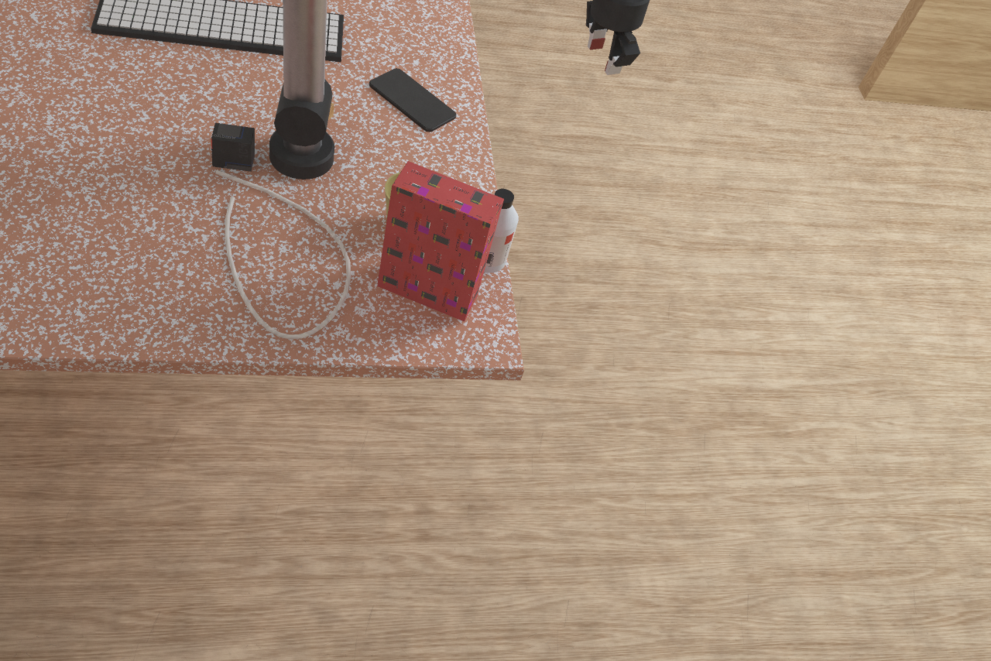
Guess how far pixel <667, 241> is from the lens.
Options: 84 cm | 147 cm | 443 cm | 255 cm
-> 255 cm
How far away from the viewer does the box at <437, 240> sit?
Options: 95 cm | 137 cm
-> 137 cm
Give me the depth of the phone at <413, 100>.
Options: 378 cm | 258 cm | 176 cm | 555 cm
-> 176 cm
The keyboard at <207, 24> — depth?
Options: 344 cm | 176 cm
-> 176 cm
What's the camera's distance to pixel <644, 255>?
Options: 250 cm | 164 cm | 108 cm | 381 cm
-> 250 cm
